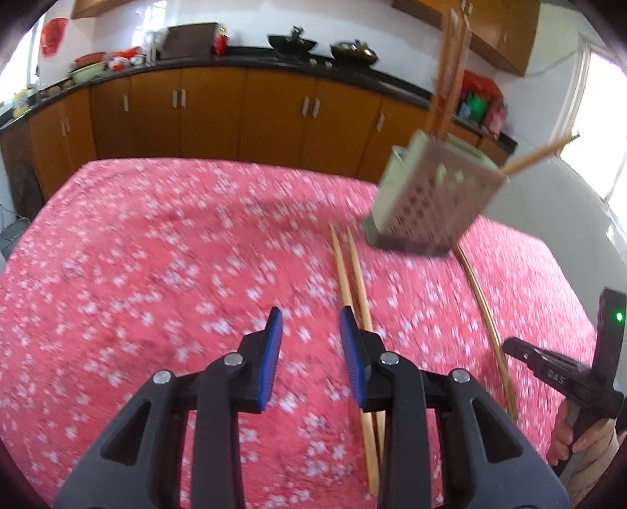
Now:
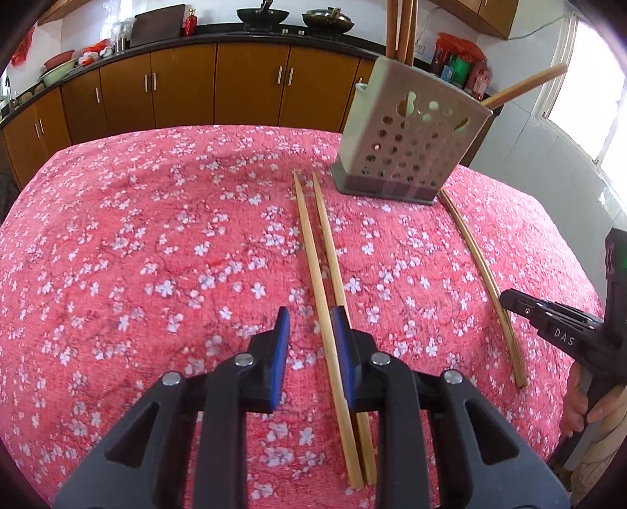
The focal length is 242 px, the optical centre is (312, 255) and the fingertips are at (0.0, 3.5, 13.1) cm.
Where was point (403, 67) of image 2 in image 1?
[438, 145]
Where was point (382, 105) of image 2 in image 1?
[416, 177]
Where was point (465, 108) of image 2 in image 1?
[485, 178]
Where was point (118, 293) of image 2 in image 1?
[172, 326]
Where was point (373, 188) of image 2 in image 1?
[399, 244]
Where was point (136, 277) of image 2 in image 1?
[191, 312]
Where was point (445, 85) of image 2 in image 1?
[471, 160]
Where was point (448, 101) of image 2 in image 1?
[472, 172]
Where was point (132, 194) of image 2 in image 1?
[179, 228]
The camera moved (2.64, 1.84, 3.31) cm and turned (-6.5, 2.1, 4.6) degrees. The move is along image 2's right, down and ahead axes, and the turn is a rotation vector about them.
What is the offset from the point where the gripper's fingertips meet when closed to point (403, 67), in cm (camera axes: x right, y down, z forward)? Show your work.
Same point in image 1: (438, 145)
Lens distortion: too large to triangulate
Depth by eye ~ 13.1 cm
Right of the camera ~ 6.9 cm
Down from the camera ~ -14.3 cm
Offset = (right, down, depth) - fingertips = (6.9, -14.3, 13.1) - (0.0, 3.5, 13.1) = (6.9, -17.8, 0.0) cm
Would the fingertips close on that exact spot? no
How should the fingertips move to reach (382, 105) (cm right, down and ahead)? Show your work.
Same point in image 1: (416, 177)
Lens distortion: too large to triangulate
Depth by eye ~ 16.3 cm
Right of the camera ~ 5.7 cm
Down from the camera ~ -12.2 cm
Offset = (right, down, depth) - fingertips = (5.7, -12.2, 16.3) - (0.0, 3.5, 13.1) = (5.7, -15.7, 3.2) cm
Would the fingertips close on that exact spot? no
